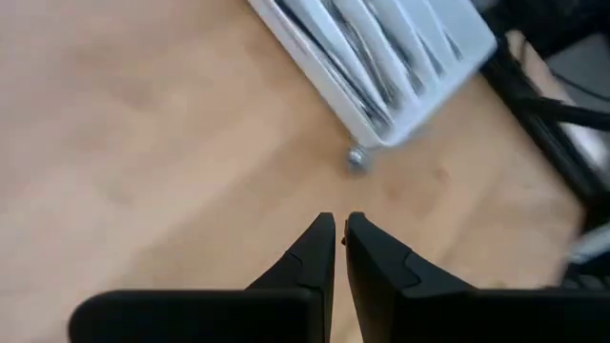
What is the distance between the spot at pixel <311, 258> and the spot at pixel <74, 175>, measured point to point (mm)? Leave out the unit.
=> 276
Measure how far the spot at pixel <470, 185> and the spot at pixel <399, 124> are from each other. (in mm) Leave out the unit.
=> 155
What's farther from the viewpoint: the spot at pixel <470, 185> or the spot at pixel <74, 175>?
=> spot at pixel <470, 185>
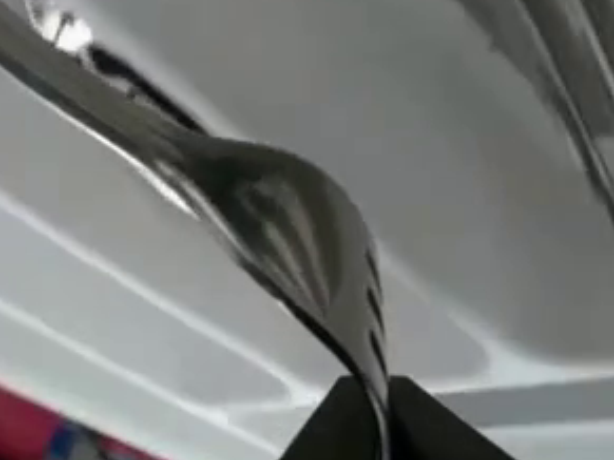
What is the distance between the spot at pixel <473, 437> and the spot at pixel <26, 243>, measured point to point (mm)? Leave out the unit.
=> 144
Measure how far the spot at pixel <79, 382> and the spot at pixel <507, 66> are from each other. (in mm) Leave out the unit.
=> 194
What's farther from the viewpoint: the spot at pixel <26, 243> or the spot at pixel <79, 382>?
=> spot at pixel <79, 382>
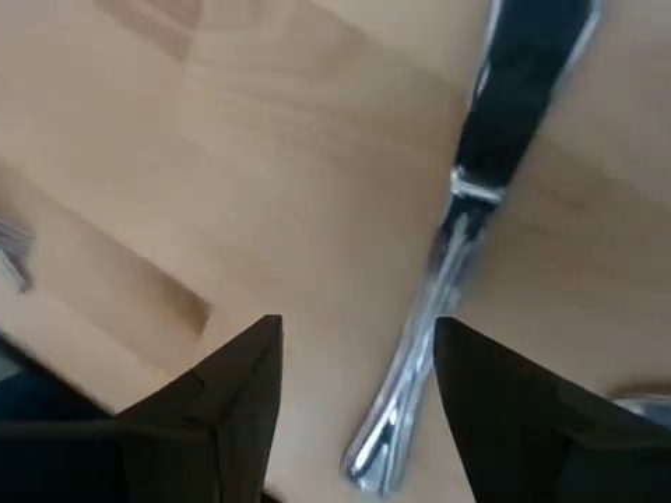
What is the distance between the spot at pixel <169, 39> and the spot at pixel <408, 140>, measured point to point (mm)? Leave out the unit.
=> 66
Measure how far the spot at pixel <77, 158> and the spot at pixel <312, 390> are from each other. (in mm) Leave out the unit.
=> 107
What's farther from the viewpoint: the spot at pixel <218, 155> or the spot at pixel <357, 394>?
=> spot at pixel <357, 394>
